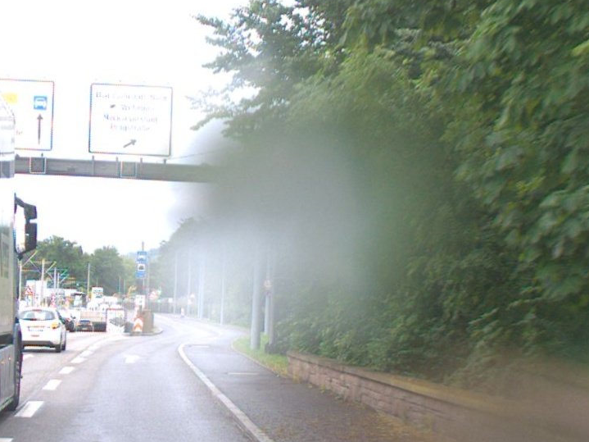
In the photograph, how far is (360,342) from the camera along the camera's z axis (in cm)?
2319

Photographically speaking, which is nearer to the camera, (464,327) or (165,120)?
(464,327)

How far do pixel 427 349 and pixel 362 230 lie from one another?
346 centimetres

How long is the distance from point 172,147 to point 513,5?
29.6 metres

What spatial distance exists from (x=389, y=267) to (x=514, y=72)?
288 inches

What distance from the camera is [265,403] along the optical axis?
2070cm

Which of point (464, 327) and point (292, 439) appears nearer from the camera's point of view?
point (292, 439)

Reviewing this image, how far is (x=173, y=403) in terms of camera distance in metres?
21.2

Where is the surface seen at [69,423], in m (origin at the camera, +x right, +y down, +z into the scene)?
(-2.99, 2.56, 17.29)

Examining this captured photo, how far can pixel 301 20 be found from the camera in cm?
2955

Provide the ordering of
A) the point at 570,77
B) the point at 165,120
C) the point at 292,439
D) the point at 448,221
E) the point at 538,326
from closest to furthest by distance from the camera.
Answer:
the point at 570,77, the point at 292,439, the point at 448,221, the point at 538,326, the point at 165,120

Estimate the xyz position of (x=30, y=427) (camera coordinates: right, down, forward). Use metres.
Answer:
(-3.33, 2.48, 16.40)

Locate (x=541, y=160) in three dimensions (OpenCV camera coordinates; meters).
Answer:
(2.43, -0.56, 13.52)

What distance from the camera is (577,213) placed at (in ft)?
38.2

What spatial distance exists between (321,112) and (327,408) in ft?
13.5

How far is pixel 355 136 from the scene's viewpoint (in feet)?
66.4

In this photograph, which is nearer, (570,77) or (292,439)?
(570,77)

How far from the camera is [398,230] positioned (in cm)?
2094

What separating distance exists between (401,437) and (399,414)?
91.4 inches

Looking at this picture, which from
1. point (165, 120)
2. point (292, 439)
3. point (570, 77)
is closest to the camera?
point (570, 77)

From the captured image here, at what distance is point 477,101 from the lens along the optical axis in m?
16.8

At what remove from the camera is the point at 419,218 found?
1913 cm

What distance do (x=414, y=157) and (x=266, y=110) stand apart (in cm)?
1190
